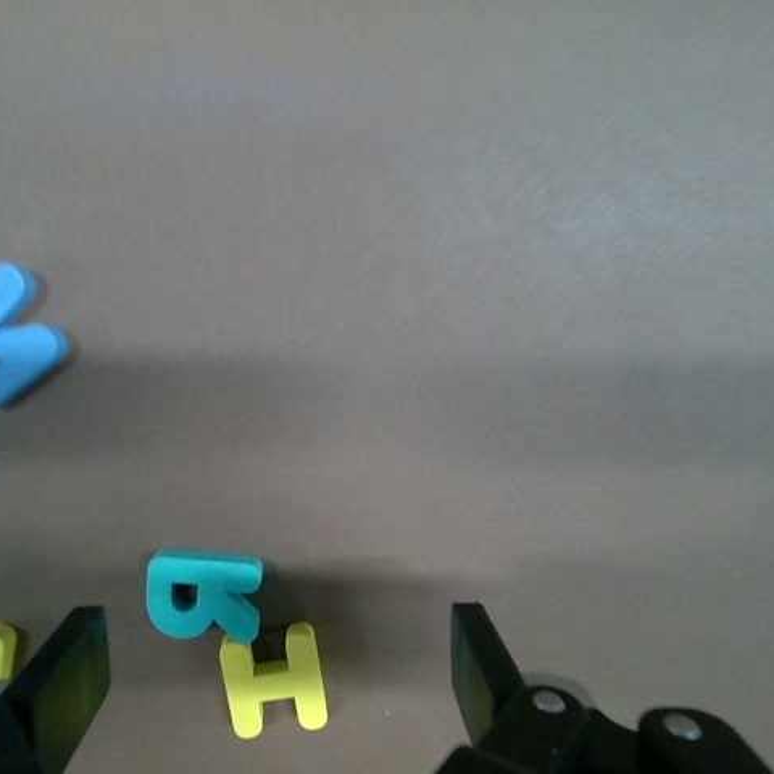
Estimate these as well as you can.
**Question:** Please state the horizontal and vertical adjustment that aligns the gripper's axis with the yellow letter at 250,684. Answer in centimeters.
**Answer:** 1.0 cm to the left, 3.0 cm down.

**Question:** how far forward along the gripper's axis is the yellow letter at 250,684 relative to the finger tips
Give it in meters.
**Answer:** 0.018 m.

